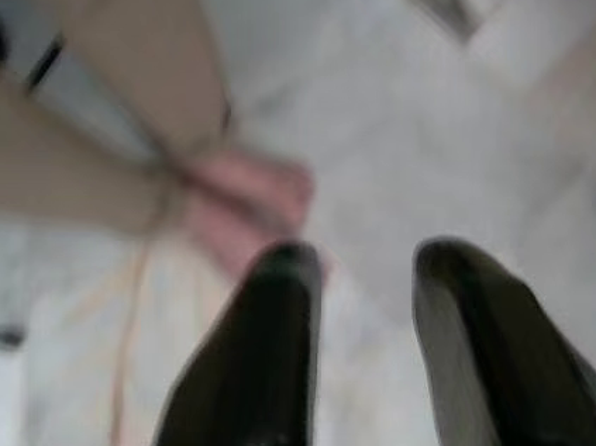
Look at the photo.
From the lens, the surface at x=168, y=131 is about 56 centimetres away.
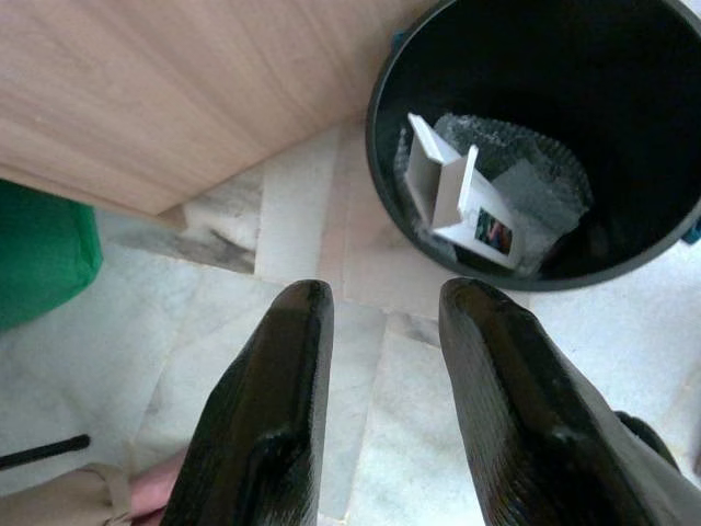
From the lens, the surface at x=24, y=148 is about 44 centimetres away.
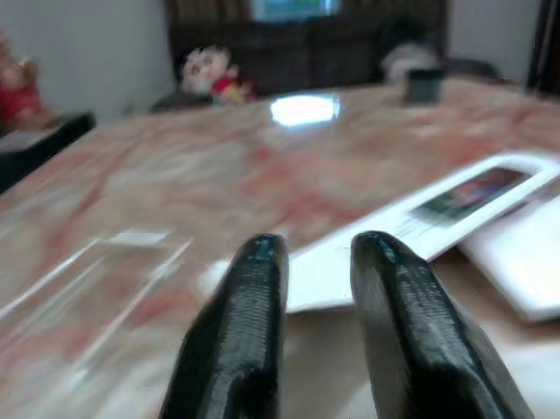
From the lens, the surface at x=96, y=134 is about 86 centimetres away.
